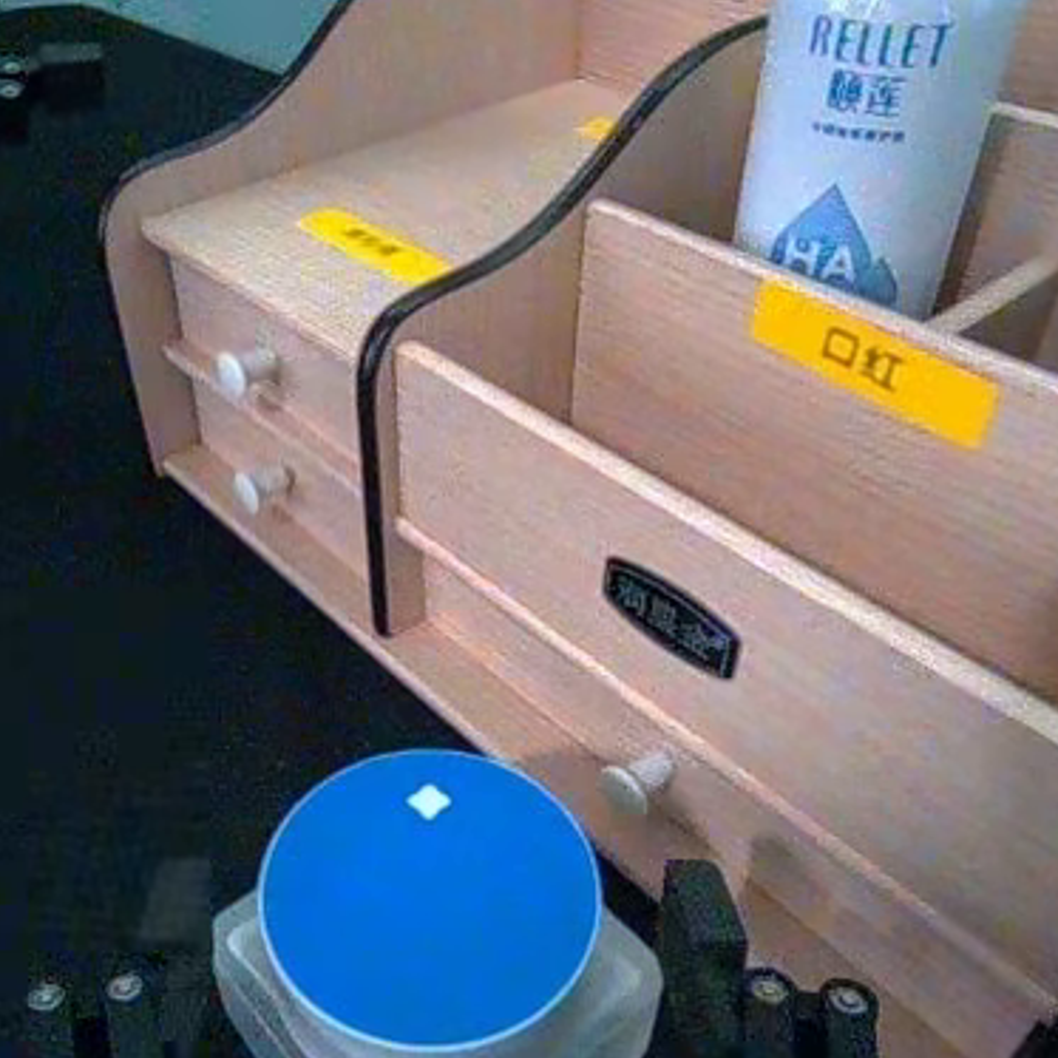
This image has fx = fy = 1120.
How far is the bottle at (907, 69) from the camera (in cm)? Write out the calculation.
Physical size ≈ 4.2 cm
Endpoints: (770, 29), (993, 94)
Size in the image = √((993 - 770)² + (94 - 29)²) = 232 px
Depth = focal length × physical size / size in the image = 1120 × 4.2 / 232 = 20.3 cm
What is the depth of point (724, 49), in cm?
25.5
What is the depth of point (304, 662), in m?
0.29
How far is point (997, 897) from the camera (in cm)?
16.7
